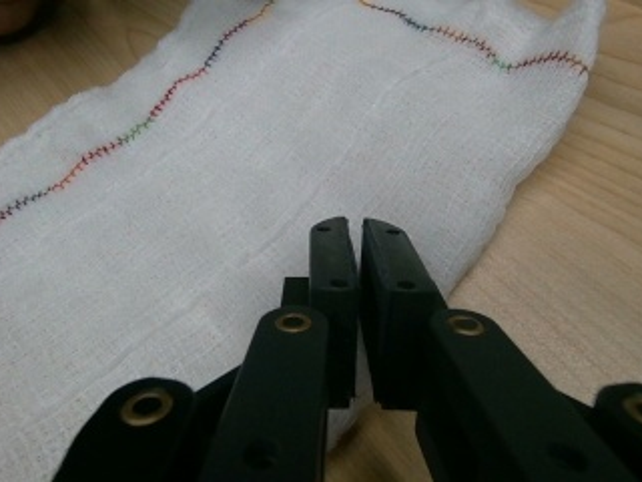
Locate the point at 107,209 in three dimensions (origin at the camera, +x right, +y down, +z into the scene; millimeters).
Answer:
(-71, -10, 142)

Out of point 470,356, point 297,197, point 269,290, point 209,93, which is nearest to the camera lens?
point 470,356

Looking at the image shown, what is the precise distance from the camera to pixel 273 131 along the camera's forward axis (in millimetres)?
150

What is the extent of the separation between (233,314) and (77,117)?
0.115 metres

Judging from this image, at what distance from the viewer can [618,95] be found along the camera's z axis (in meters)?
0.137

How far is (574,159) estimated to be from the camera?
5.06 inches

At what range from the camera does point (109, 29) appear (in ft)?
0.636

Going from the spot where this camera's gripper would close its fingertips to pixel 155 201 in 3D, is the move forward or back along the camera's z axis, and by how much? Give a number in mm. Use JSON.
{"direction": "forward", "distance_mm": 29}

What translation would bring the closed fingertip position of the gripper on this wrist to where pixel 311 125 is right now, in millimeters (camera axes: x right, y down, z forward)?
(-11, -48, 35)

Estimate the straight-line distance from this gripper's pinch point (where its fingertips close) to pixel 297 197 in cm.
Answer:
2.9

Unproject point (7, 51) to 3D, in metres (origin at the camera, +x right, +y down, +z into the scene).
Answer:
(-0.143, -0.086, 0.195)

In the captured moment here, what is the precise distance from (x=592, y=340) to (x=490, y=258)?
0.100 ft

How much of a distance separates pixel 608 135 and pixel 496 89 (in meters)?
0.038

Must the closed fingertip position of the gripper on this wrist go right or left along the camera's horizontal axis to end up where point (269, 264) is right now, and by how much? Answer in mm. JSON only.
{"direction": "left", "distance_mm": 21}

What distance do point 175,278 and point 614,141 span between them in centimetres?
13.6

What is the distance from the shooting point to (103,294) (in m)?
0.127

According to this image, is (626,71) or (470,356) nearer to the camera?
(470,356)

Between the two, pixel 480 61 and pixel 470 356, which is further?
pixel 480 61

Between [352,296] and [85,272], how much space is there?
96 mm

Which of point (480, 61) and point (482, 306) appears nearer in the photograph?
point (482, 306)

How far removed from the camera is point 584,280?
0.111 meters

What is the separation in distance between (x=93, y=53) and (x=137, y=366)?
151 millimetres

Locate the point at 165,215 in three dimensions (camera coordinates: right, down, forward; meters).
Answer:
(-0.050, -0.008, 0.138)

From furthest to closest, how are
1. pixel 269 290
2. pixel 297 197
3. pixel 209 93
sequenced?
1. pixel 209 93
2. pixel 297 197
3. pixel 269 290

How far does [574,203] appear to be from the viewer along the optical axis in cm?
12.2

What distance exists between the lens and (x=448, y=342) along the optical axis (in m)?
0.066

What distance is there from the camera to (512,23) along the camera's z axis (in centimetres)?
14.2
